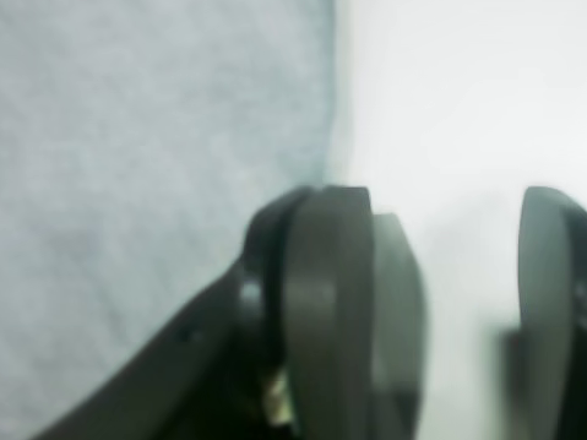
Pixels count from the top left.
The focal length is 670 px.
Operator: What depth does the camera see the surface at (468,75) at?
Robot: 13.9 centimeters
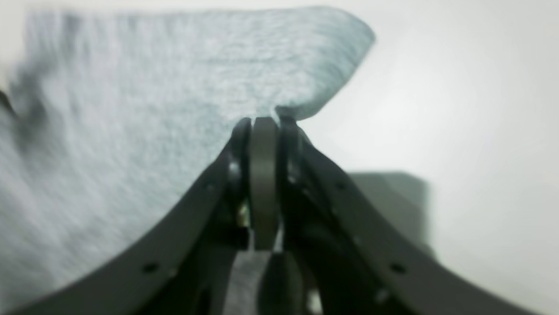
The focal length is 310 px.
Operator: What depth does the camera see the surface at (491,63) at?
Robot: 11.7 centimeters
